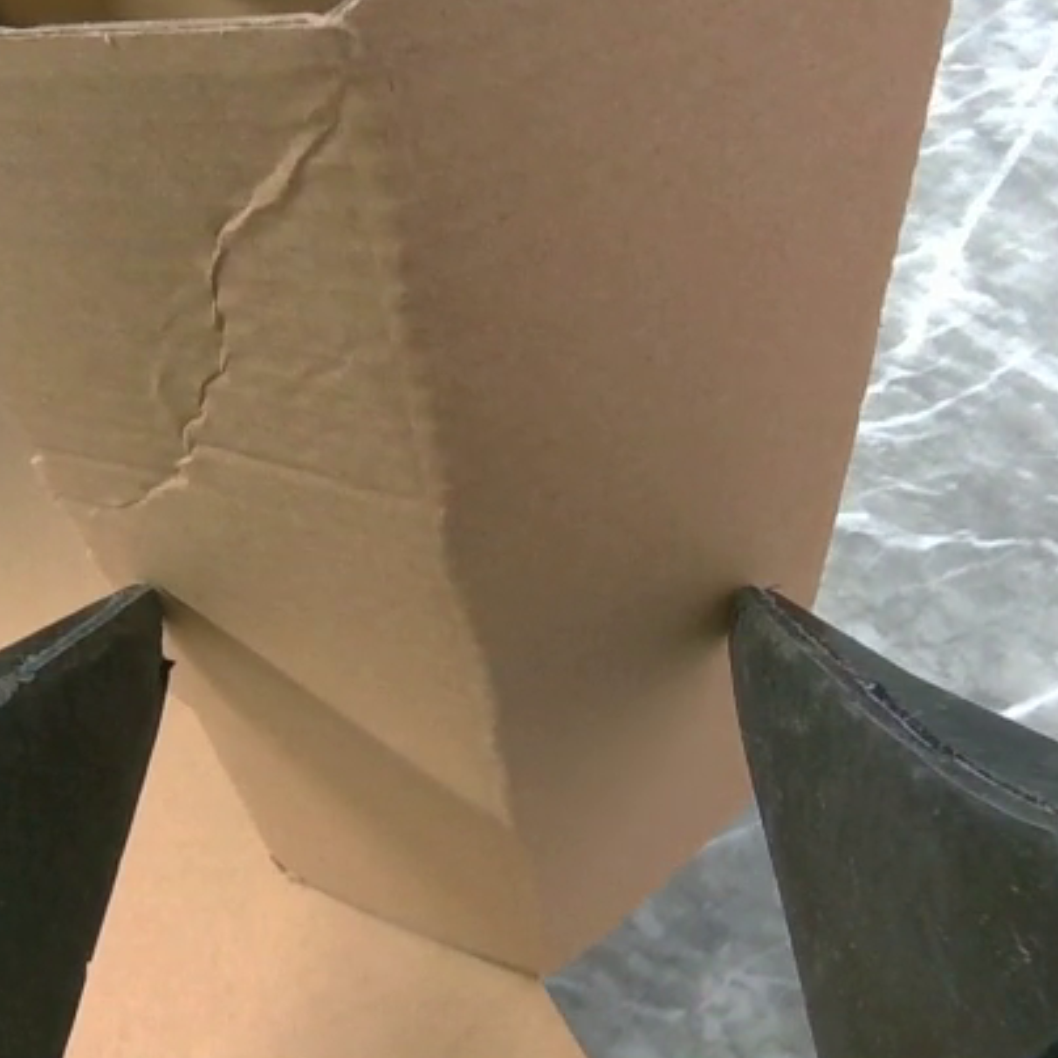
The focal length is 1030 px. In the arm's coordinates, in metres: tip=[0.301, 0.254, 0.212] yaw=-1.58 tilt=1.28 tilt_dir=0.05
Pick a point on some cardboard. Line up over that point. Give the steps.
Cardboard: pixel (422, 320)
Going straight down, the gripper lands at: (443, 612)
Gap right in the picture ≈ 0.014 m, after correcting for the viewing angle (in raw pixels, the point is left of the landing spot)
Gap up in the picture ≈ 0.004 m
Picture right, in the arm's axes = (cos(yaw), sin(yaw)) = (cos(-1.58), sin(-1.58)) = (-0.009, -1.000)
Picture up, in the arm's axes = (-sin(yaw), cos(yaw)) = (1.000, -0.009)
Move = gap right · picture right + gap up · picture up = 0.014 · (-0.009, -1.000) + 0.004 · (1.000, -0.009) = (0.004, -0.014) m
Goal = tip + move = (0.301, 0.254) + (0.004, -0.014) = (0.305, 0.240) m
Length of the move = √(0.004² + (-0.014)²) = 0.015 m
Lined up already (within 0.02 m)? 0.015 < 0.02, so yes
